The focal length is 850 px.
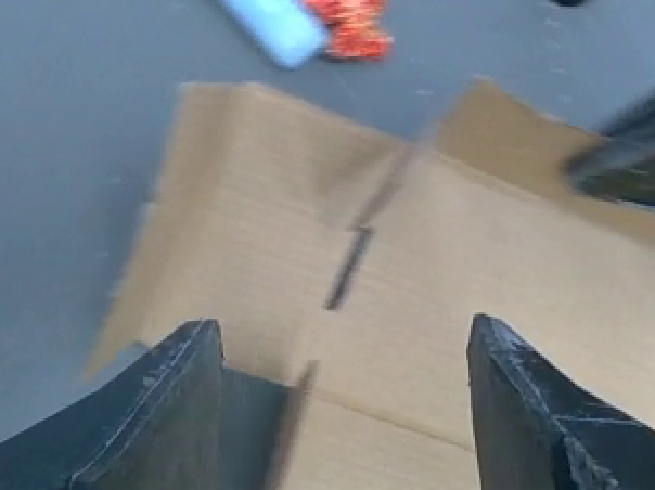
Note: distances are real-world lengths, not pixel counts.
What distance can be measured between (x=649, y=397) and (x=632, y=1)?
9.09 inches

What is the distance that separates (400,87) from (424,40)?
0.102 feet

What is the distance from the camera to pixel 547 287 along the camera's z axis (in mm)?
286

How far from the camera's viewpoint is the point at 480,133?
0.245 meters

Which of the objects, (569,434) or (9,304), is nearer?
(569,434)

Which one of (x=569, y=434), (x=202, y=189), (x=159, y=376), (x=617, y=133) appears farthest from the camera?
(x=202, y=189)

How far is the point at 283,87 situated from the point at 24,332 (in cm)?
13.6

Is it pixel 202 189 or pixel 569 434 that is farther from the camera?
pixel 202 189

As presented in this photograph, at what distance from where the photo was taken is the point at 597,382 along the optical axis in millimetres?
291

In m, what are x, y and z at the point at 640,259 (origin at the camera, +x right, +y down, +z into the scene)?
(0.108, 0.005, 0.291)

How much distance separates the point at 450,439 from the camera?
0.944 ft

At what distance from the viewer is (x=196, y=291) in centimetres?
26.7

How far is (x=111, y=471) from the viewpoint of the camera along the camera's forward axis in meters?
0.085

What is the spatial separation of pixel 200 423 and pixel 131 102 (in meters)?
0.197

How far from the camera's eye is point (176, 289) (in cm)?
26.5

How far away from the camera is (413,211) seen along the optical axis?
10.86 inches

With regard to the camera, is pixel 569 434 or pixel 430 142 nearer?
pixel 569 434

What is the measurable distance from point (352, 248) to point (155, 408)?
175mm

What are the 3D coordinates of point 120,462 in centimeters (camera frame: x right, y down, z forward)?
(-2.1, 2.2, 8.7)

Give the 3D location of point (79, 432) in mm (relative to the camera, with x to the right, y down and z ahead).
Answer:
(-27, 21, 94)

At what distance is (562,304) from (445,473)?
2.75 inches

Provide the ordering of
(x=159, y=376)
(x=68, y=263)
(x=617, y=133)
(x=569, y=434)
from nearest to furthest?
1. (x=569, y=434)
2. (x=159, y=376)
3. (x=617, y=133)
4. (x=68, y=263)

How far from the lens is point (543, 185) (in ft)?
0.866
